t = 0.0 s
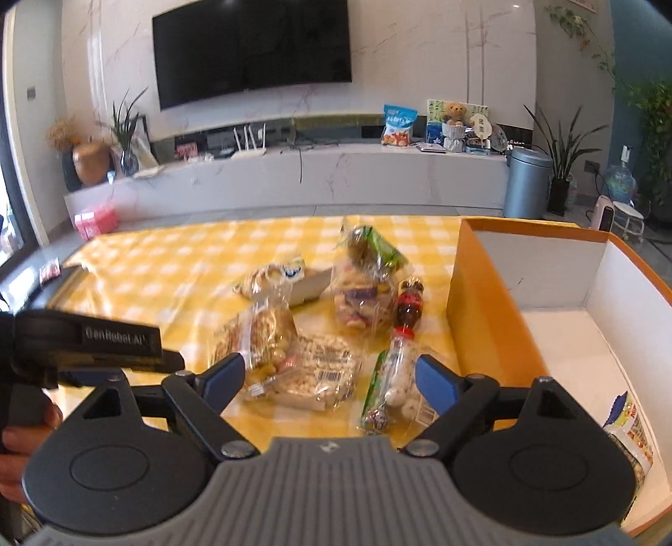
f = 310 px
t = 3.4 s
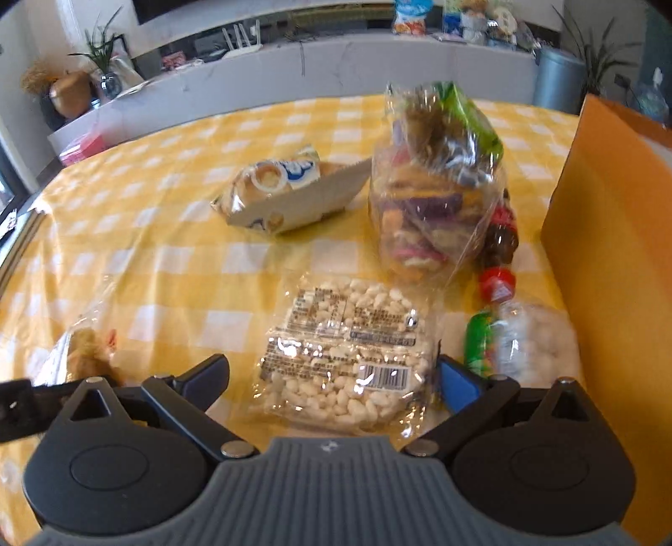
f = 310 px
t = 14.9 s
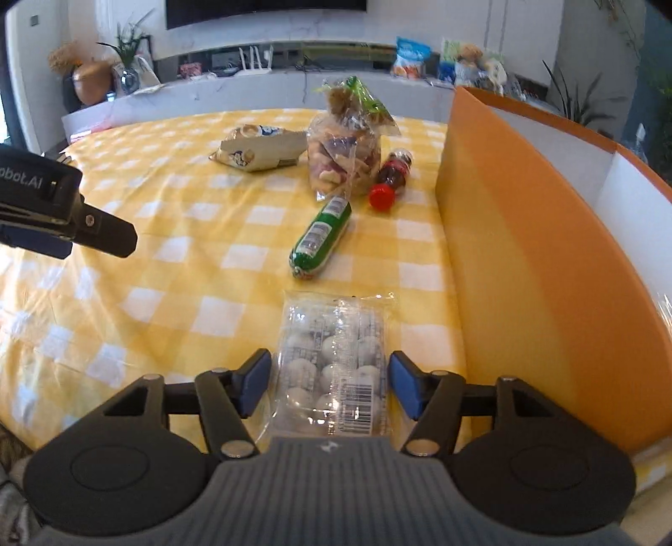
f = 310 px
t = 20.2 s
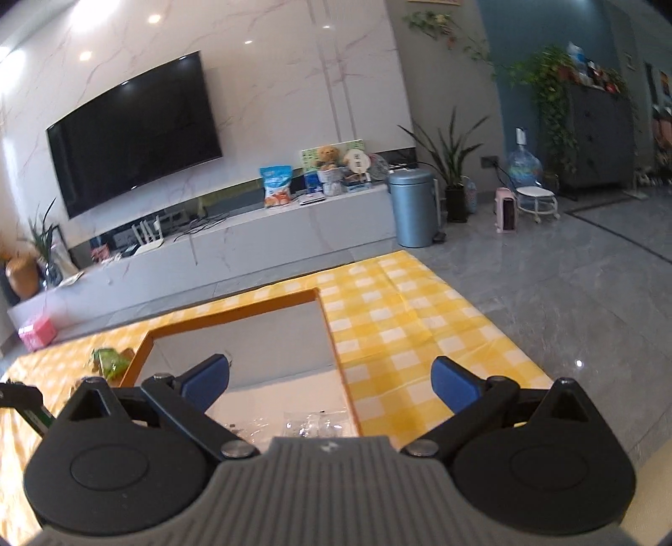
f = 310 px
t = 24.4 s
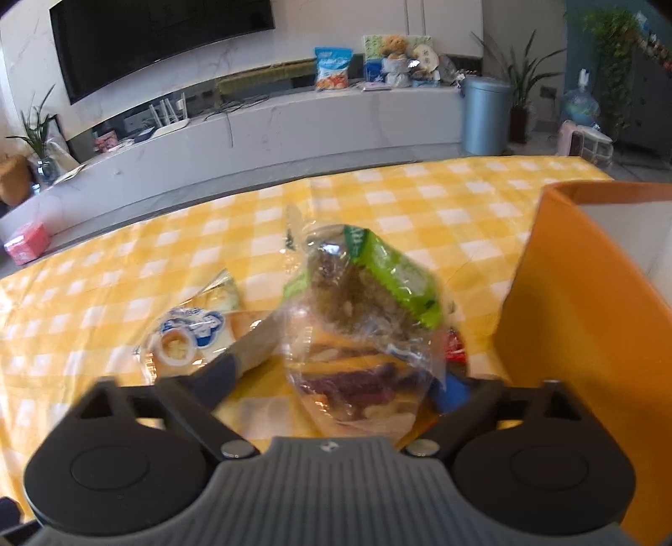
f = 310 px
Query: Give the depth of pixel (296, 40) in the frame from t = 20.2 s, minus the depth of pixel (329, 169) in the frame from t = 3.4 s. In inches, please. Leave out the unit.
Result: 48.7
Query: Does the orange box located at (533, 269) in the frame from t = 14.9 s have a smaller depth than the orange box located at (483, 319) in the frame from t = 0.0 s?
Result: Yes
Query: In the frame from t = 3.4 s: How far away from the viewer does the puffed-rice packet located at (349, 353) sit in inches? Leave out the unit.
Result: 5.4
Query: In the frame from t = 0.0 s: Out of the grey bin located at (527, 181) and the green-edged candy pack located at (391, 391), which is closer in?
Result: green-edged candy pack
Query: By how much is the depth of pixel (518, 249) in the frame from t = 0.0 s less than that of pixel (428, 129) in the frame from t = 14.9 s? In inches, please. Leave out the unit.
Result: 6.0
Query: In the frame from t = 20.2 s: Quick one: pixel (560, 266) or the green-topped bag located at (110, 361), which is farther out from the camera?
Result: pixel (560, 266)
